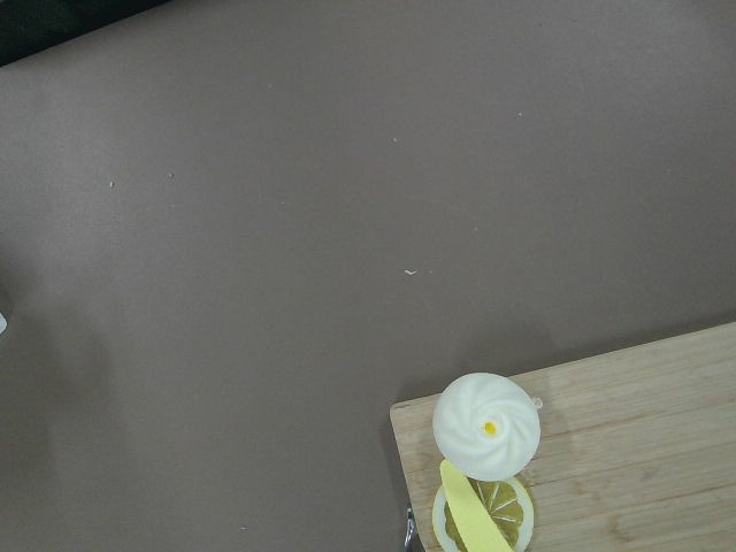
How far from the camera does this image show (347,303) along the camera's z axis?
362 millimetres

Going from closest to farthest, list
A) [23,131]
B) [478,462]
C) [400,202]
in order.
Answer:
[478,462] → [400,202] → [23,131]

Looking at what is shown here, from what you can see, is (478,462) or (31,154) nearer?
(478,462)

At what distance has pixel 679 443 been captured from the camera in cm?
30.8

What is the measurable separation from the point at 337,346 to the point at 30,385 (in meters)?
0.23

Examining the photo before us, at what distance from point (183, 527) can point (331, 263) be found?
0.659ft

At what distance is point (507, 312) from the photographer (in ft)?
1.14

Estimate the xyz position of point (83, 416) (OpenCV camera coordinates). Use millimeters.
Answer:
(-201, 97, 376)

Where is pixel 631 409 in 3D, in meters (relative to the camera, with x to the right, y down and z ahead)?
(0.155, 0.077, 0.314)

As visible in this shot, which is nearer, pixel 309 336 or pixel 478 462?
pixel 478 462

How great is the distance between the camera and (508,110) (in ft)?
1.20

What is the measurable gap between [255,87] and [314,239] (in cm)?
12.6

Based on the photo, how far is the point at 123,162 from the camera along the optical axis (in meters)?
0.40

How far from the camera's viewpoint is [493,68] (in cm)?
37.3

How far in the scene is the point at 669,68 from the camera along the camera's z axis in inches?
13.97

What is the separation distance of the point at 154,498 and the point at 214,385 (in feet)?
0.28

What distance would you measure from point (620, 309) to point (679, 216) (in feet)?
0.23

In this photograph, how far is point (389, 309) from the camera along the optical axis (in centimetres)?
35.7

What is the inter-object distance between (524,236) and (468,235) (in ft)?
0.12

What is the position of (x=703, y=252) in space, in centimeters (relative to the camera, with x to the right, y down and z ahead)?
(21.0, -1.7, 33.6)

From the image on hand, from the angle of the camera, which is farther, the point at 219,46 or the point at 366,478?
the point at 219,46

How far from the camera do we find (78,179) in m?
0.41

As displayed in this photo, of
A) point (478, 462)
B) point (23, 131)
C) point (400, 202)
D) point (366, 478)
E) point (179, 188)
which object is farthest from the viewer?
point (23, 131)
